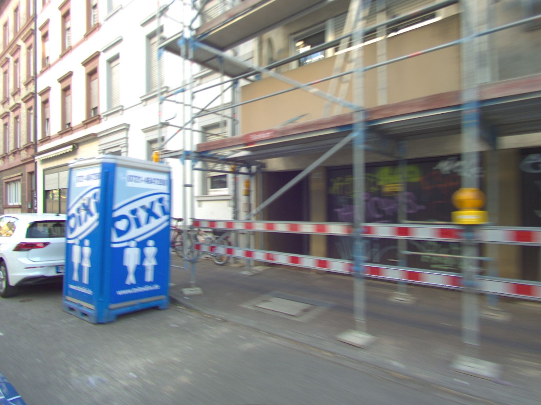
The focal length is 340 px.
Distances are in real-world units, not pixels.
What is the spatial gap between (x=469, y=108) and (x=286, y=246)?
5.26m

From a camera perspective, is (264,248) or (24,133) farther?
(24,133)

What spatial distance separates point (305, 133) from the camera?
448 centimetres

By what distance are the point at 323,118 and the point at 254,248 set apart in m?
4.19

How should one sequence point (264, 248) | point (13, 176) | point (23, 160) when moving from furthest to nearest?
point (13, 176)
point (23, 160)
point (264, 248)

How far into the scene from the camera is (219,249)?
798cm

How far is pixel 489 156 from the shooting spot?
512 centimetres

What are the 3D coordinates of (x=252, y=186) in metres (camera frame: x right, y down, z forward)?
(-0.41, -0.35, 7.61)

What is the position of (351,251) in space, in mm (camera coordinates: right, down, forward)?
(1525, 908, 6492)

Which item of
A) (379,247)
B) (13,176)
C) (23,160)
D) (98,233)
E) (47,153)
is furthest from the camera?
(13,176)

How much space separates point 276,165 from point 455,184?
11.3 feet

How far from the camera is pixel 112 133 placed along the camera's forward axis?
12.0 meters

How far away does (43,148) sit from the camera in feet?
55.1

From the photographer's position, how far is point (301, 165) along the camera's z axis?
7.01m

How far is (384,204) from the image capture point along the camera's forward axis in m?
6.06

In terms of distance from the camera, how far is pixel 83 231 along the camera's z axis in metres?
4.57

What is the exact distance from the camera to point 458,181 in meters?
5.34

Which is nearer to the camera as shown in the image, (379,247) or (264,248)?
(379,247)

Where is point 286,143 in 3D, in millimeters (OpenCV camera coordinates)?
(254, -915, 5410)

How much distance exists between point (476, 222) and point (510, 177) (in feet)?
2.47

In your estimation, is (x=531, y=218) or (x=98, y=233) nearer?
(x=98, y=233)

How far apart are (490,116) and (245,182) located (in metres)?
5.29

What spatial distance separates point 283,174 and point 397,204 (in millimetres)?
2880
